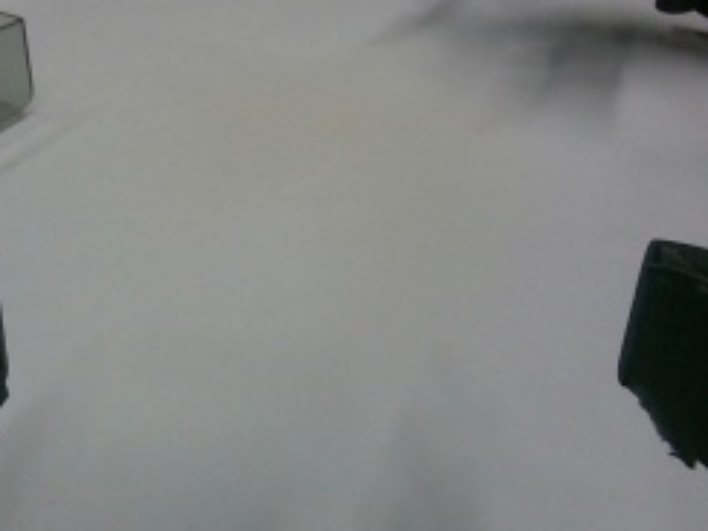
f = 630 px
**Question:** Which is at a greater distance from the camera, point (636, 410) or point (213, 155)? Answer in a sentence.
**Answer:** Between point (636, 410) and point (213, 155), the object deeper in the scene is point (213, 155).

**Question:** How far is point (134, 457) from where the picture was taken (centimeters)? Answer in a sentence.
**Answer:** In this image, the depth of point (134, 457) is roughly 15.4 centimeters.

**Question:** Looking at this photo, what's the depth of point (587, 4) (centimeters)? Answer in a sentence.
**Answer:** The distance between the lens and point (587, 4) is 47.1 centimeters.

